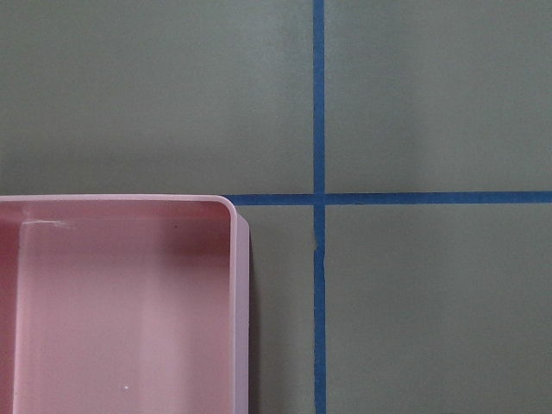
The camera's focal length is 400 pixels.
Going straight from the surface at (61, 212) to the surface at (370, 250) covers 27.5 cm.
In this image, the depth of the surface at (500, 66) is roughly 35.7 cm.
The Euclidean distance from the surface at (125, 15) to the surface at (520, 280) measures 44.2 cm.
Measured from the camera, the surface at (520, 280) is 34.5 cm away.
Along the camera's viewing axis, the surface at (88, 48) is 39.3 cm out.
